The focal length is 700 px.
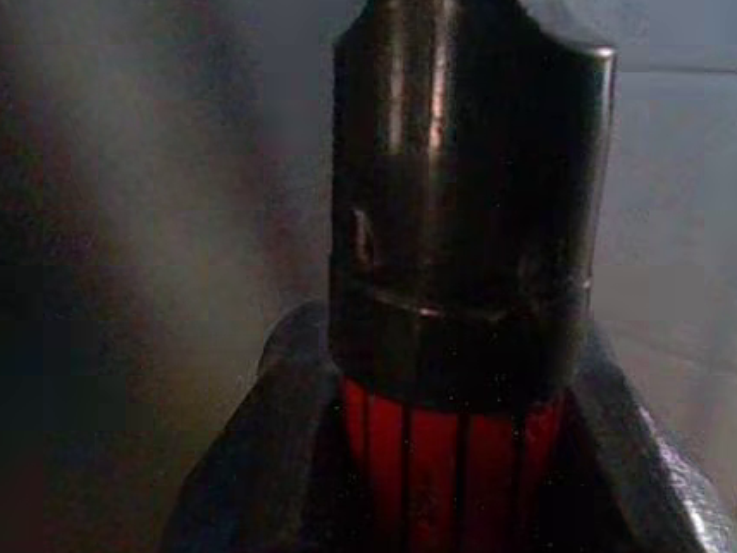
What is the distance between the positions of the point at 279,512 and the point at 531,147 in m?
0.035

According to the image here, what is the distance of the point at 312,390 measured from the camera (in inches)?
2.72

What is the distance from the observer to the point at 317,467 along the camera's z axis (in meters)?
0.061

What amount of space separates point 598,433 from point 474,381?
0.014 metres

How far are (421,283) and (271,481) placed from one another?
21mm

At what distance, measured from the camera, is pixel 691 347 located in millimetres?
568

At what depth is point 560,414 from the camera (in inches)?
2.57

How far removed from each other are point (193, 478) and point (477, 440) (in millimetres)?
26

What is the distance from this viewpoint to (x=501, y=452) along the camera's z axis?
61mm

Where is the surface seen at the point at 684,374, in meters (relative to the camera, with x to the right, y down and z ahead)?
(0.268, 0.084, 0.587)

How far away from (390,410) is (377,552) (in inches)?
0.66

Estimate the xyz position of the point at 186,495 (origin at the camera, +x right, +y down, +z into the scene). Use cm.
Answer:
(-1.6, 2.0, 6.2)

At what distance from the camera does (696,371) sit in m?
0.576

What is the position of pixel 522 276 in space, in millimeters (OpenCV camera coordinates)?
(13, 0, 57)

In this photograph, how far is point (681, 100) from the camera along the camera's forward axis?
0.481 meters

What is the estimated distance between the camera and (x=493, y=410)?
2.32 inches

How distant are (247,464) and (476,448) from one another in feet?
0.066

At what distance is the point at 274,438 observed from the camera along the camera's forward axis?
64mm
